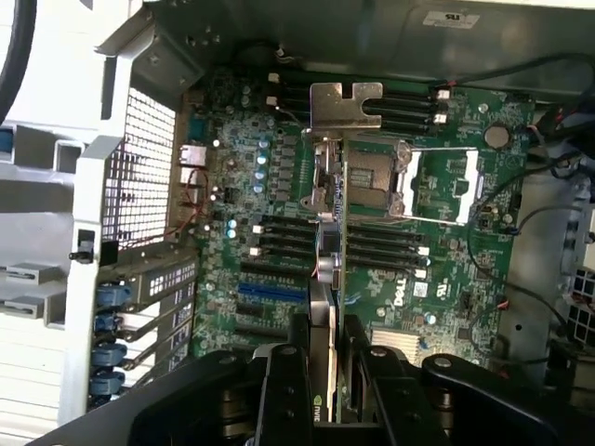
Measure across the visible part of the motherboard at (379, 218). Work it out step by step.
True size ≈ 30.0 cm
Edges: (180, 210), (513, 224)
Size in the image = √((513 − 180)² + (224 − 210)²) = 333 px
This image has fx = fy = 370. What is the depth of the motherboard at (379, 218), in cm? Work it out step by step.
Distance = focal length × true size / size in the image = 370 × 30.0 / 333 = 33.3 cm
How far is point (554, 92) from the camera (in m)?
0.300
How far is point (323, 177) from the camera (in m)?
0.333
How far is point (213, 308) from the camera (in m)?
0.357
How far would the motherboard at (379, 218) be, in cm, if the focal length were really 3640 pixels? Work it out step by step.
Distance = focal length × true size / size in the image = 3640 × 30.0 / 333 = 327.9 cm
